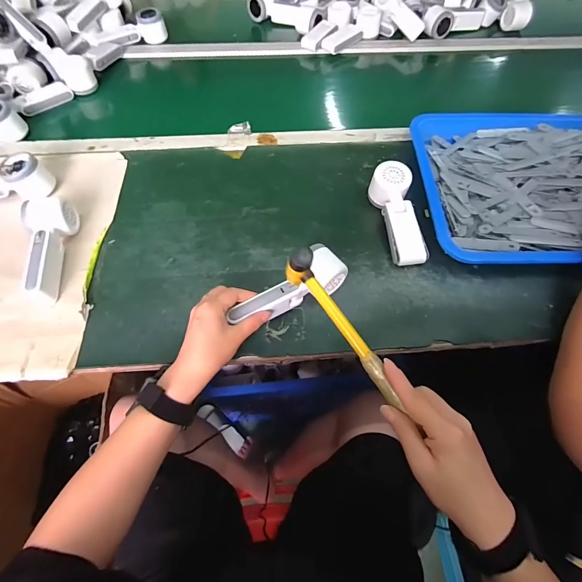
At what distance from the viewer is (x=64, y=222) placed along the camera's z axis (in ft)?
1.63

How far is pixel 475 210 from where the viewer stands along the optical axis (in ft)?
1.67

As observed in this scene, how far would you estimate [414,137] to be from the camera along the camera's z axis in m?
0.59

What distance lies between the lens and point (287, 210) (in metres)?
0.55

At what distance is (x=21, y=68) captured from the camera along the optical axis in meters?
0.68

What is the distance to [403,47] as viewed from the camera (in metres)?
0.84

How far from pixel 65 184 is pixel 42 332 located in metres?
0.27

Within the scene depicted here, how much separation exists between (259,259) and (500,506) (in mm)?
389

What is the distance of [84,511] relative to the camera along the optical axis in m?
0.29

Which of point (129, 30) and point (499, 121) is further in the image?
point (129, 30)

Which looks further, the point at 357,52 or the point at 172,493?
the point at 357,52

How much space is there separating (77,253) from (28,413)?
0.55m

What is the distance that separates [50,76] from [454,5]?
3.154 ft

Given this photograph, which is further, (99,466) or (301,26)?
(301,26)

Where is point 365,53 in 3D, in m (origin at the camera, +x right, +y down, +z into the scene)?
(0.190, -0.602, 0.846)

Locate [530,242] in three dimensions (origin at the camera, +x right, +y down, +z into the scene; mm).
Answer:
(360, -74, 501)

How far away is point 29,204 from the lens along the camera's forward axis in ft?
1.56

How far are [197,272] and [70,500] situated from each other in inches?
11.60

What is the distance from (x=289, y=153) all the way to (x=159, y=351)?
41.2 cm

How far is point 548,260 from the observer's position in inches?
16.58

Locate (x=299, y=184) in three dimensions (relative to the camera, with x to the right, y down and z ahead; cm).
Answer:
(1.5, -18.4, 57.7)

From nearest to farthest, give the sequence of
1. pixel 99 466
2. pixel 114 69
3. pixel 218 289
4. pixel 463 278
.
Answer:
pixel 99 466 < pixel 218 289 < pixel 463 278 < pixel 114 69

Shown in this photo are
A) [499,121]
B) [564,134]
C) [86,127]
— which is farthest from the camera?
[86,127]
